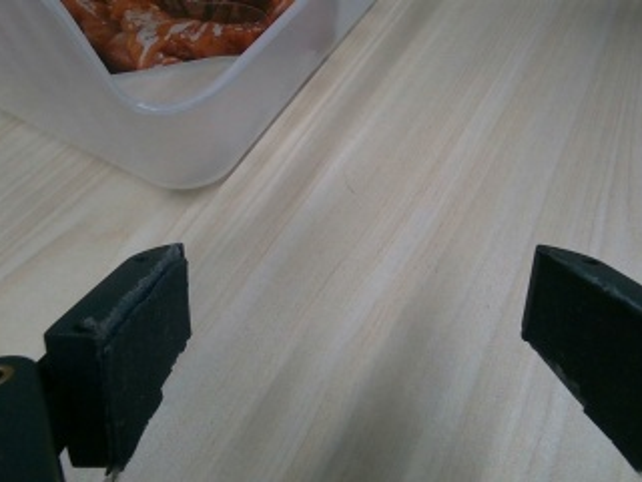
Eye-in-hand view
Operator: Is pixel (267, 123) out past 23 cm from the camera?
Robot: nope
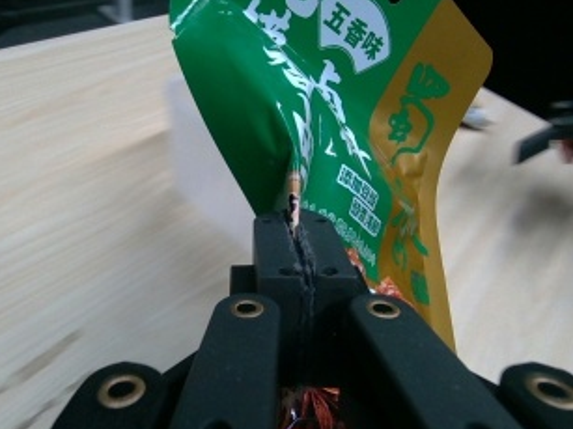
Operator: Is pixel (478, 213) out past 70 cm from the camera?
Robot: nope
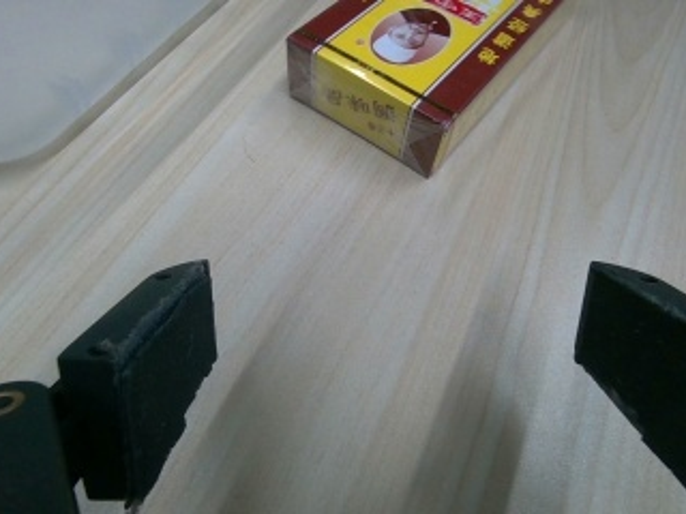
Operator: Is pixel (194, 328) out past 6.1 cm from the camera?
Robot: yep
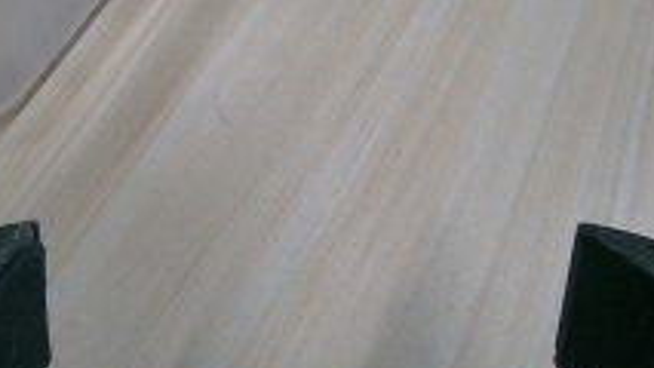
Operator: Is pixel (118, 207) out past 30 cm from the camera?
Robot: nope
